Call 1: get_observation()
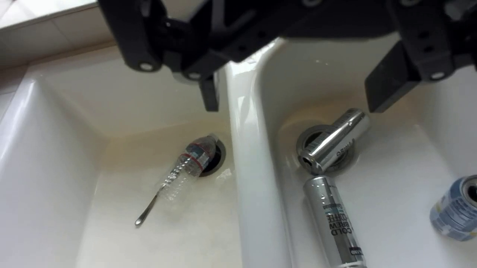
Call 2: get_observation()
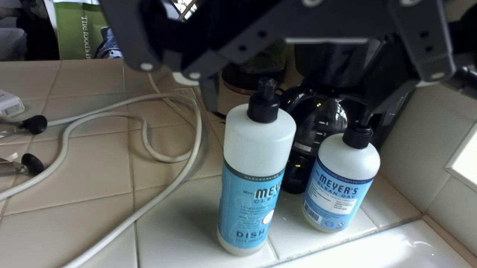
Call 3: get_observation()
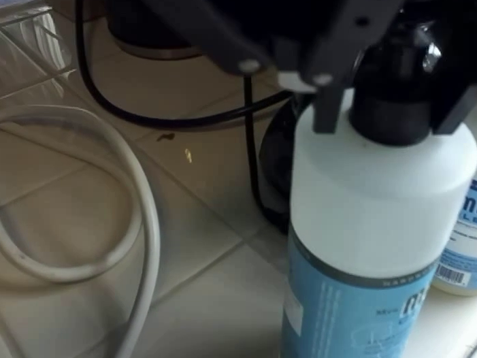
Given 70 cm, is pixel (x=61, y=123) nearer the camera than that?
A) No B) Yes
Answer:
B
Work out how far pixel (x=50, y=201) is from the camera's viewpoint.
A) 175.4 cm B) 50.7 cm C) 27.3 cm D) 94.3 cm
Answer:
C
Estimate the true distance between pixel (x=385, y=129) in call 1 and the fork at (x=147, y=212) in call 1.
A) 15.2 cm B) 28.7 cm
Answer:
B
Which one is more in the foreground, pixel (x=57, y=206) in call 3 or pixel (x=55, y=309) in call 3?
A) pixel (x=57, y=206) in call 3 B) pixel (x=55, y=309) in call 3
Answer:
B
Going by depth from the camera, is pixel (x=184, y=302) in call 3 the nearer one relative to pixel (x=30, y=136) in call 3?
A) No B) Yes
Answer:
B
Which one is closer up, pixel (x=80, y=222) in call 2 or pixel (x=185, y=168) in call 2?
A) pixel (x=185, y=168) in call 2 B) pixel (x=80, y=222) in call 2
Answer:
B
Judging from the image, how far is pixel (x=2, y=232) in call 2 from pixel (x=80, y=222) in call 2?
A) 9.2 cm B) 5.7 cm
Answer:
B
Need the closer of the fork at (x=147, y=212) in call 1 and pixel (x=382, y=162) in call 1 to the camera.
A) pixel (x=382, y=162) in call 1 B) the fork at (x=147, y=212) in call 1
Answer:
A
